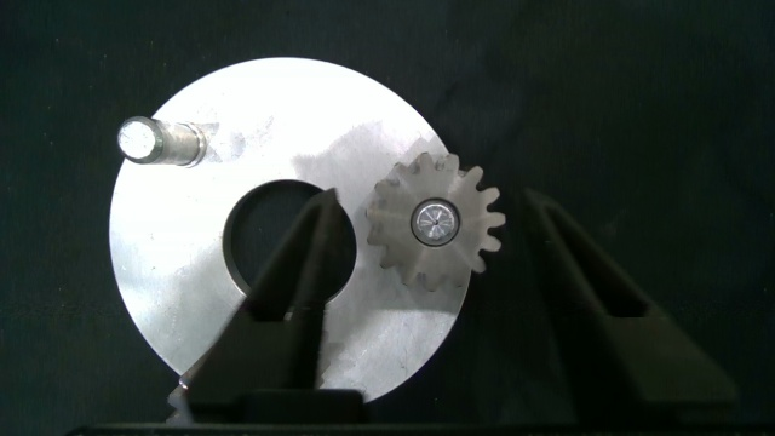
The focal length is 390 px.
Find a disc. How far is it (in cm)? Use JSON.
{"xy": [299, 121], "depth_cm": 14.3}
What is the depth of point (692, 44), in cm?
14.3
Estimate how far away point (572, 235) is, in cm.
9.9
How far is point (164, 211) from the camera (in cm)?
14.9
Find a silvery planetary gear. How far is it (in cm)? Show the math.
Pixel: (429, 216)
Opposite edges: (429, 288), (440, 158)
Size in pixels = √((440 − 429)² + (288 − 158)²) = 130 px
Real size ≈ 3.8 cm
Depth = focal length × real size ÷ size in pixels = 390 × 3.8 ÷ 130 = 11.4 cm
